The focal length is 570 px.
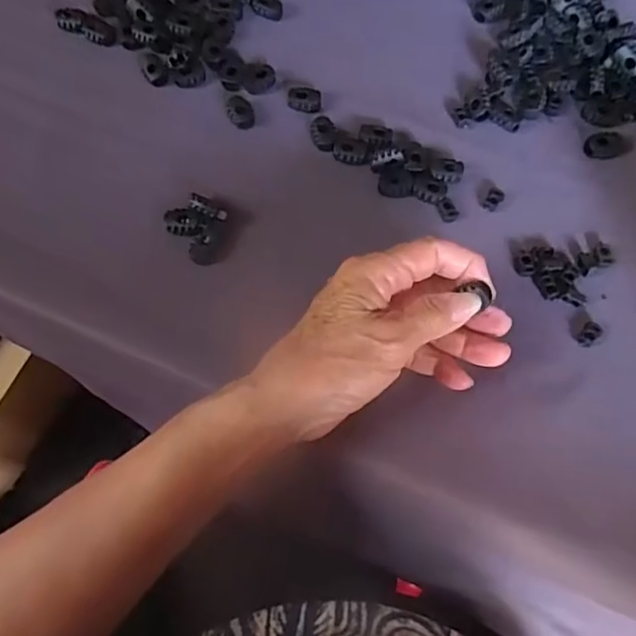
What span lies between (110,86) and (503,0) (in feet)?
0.957

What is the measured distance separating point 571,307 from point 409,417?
0.396 feet

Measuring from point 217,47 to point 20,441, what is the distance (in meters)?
0.567

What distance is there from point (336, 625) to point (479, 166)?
293mm

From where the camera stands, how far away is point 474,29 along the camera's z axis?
16.46 inches

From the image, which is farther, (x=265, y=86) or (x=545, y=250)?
(x=265, y=86)

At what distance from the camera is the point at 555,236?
1.183 ft

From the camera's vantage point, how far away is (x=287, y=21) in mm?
426

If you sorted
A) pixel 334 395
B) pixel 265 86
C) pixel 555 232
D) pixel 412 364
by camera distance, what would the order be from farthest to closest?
pixel 265 86
pixel 555 232
pixel 412 364
pixel 334 395

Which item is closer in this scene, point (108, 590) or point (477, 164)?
point (108, 590)

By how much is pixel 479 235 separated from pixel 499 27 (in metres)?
0.171

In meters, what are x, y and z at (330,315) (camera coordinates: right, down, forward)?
(0.006, -0.001, 0.266)

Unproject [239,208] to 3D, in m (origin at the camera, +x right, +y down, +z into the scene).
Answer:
(-0.051, -0.071, 0.370)

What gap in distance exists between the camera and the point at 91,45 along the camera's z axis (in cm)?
41.7

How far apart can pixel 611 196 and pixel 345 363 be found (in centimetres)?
23.1

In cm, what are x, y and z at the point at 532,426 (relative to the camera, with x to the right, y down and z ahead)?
(12.1, 6.1, 32.4)

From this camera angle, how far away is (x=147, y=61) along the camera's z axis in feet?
1.323

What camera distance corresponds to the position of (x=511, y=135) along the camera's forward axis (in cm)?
38.3

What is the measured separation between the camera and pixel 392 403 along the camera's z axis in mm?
318

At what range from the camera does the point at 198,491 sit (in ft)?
0.866

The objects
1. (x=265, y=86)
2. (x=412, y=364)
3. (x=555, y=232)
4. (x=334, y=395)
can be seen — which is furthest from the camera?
(x=265, y=86)

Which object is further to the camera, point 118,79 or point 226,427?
point 118,79

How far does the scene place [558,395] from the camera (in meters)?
0.330
